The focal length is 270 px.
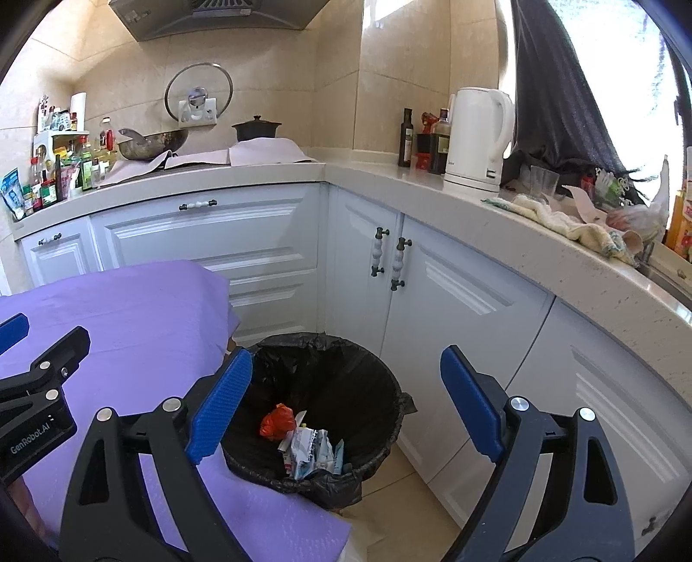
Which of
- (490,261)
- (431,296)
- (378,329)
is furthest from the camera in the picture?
(378,329)

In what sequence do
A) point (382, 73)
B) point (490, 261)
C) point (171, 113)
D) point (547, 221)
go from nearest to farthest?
point (547, 221) → point (490, 261) → point (382, 73) → point (171, 113)

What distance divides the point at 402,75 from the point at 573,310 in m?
0.999

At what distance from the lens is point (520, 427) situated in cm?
6.0

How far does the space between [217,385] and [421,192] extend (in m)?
0.425

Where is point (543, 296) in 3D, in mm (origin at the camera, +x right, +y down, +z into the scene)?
(255, 22, 276)

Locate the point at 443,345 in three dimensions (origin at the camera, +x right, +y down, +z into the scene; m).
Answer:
(0.184, 0.125, 0.473)

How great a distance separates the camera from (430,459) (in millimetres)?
551

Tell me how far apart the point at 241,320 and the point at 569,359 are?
97.7 cm

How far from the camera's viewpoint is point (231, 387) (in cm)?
9.3

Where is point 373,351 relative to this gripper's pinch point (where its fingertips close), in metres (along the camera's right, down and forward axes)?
(0.076, 0.168, 0.612)

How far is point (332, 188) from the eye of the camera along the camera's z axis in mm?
821

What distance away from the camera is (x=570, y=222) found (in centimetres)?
23.8

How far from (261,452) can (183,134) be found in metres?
1.036

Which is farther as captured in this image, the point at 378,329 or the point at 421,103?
the point at 421,103

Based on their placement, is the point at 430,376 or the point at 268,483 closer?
the point at 268,483

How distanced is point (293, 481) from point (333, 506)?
7.2 centimetres

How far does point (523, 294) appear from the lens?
306 mm

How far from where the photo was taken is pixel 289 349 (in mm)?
426

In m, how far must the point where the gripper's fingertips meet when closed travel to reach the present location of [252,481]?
0.229

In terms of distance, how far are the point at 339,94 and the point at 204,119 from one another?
62.2 centimetres

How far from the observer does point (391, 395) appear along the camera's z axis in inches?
13.73

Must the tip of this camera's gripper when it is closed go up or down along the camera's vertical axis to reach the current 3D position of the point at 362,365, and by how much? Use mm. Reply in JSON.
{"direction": "down", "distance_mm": 101}

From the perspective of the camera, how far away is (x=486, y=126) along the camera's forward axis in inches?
18.90

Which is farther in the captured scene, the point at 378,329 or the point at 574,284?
the point at 378,329

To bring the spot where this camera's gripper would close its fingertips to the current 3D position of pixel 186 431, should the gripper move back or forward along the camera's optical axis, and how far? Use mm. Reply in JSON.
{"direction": "back", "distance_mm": 65}

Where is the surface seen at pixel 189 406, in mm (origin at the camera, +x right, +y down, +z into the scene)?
(-54, 43, 72)
